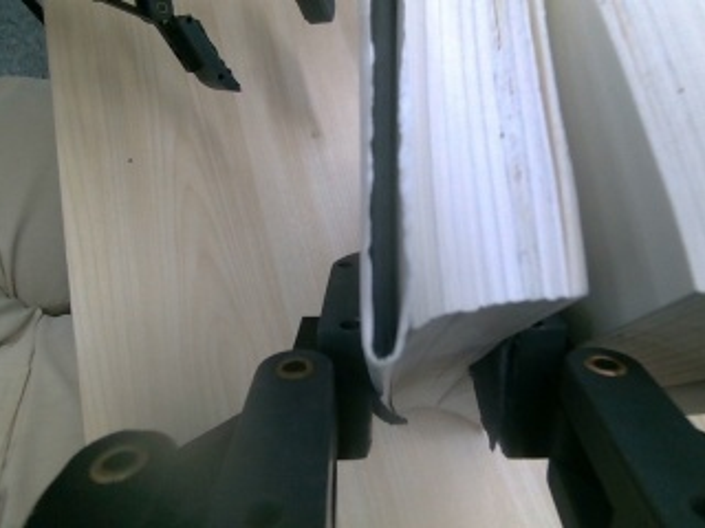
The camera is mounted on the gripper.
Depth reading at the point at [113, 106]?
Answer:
302 mm
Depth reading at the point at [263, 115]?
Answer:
303 mm
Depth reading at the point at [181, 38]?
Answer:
222 mm
